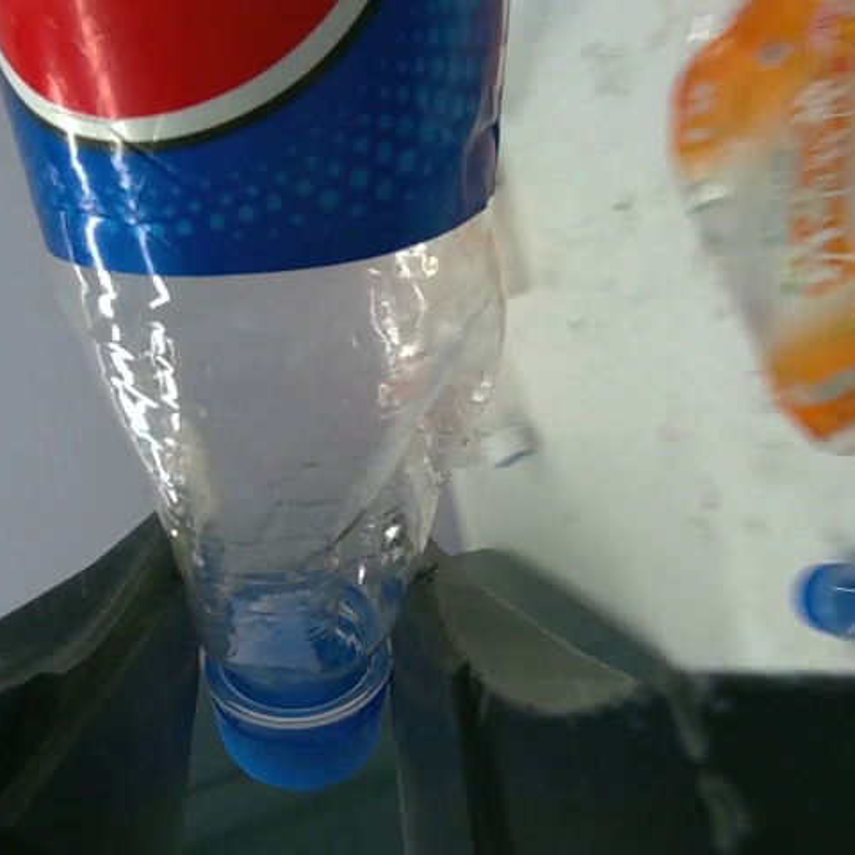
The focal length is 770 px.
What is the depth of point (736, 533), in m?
0.39
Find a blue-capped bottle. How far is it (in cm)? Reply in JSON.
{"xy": [259, 138], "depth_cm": 6.1}
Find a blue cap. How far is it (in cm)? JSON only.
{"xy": [300, 743], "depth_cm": 11.6}
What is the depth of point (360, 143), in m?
0.06
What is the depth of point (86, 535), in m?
0.70
